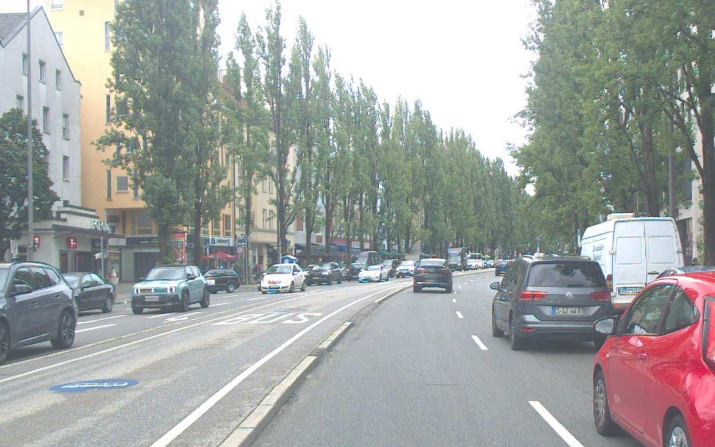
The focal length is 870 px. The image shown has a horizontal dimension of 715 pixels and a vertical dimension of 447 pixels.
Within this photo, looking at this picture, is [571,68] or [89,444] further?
[571,68]

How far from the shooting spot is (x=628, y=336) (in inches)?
278

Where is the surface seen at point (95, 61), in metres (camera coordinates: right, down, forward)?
(-22.43, -13.19, 76.94)

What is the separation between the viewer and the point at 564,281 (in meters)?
14.6

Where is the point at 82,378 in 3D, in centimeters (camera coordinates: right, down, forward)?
(-335, 180, 1084)

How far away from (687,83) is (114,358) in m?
22.4

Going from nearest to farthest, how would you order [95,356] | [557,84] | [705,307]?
1. [705,307]
2. [95,356]
3. [557,84]

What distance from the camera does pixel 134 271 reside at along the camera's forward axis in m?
78.1

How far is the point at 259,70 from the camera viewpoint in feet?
242

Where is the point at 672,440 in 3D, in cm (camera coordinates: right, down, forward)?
(212, 139, 570)

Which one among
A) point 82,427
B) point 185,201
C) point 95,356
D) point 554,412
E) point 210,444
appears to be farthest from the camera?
point 185,201

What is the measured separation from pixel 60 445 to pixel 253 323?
13.5 m

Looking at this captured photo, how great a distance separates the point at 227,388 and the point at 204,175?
58888 millimetres

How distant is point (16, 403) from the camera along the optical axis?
895cm

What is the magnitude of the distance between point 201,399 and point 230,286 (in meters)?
46.8

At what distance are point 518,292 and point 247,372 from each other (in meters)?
5.64

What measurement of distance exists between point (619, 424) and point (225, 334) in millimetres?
10843

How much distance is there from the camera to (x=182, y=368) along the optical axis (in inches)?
457

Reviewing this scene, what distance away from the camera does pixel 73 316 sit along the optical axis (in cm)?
1723

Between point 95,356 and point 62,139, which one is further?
point 62,139

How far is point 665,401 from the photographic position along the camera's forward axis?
19.1 feet

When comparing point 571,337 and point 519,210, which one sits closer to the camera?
point 571,337

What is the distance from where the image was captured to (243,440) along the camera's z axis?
6.87 m
